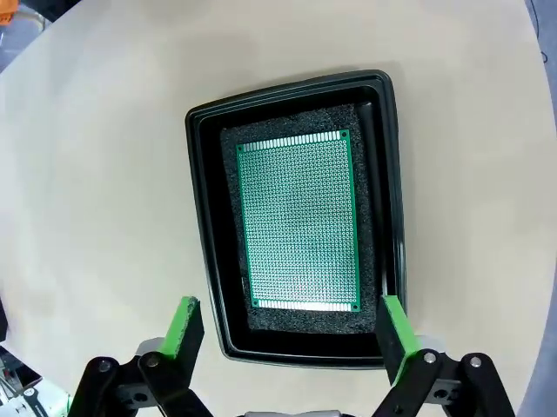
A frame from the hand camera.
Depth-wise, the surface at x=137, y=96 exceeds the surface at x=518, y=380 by 78 millimeters.
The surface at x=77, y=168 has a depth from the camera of 296 millimeters.
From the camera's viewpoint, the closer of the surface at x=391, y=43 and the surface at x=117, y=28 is the surface at x=391, y=43.
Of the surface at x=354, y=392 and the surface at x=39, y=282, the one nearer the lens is the surface at x=354, y=392.
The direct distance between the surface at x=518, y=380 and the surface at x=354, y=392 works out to 143 millimeters.
